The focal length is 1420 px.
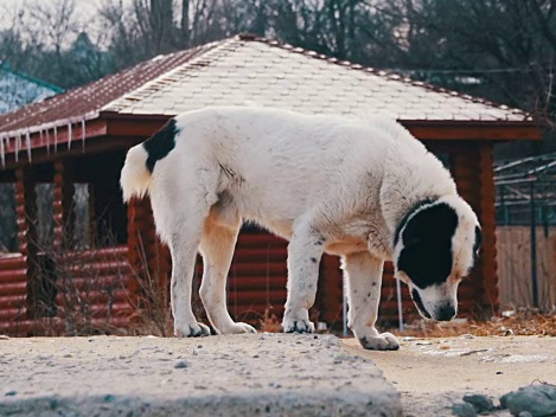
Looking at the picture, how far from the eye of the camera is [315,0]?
143ft

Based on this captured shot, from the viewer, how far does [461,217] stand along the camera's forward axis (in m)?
9.12

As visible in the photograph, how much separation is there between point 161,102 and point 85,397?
12.6 meters

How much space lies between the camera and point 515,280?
24.5 metres

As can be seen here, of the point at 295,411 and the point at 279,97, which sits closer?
the point at 295,411

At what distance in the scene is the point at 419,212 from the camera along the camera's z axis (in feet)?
30.0

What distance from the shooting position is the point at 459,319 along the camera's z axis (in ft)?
56.0

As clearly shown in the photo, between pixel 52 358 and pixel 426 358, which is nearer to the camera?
pixel 52 358

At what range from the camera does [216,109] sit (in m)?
10.1

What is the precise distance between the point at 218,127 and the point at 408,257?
67.5 inches

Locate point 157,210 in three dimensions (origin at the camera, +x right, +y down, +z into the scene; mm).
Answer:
(-858, 13, 10073)

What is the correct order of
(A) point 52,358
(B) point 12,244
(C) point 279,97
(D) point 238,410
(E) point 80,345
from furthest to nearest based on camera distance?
(B) point 12,244
(C) point 279,97
(E) point 80,345
(A) point 52,358
(D) point 238,410

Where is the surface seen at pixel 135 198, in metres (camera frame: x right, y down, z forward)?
(-1.83, -0.13, 18.24)

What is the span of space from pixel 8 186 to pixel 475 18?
44.7 feet

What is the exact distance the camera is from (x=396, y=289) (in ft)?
62.3

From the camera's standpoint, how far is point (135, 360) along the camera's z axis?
23.3 feet

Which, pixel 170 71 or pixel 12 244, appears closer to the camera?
pixel 170 71

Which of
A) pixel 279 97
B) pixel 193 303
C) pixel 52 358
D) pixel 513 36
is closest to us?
pixel 52 358

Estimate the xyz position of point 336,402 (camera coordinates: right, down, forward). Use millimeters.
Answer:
(233, 776, 5672)

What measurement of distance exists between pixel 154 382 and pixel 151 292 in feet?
23.0

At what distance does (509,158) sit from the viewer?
3714 cm

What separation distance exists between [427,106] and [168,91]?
3.60m

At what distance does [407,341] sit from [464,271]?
2030 millimetres
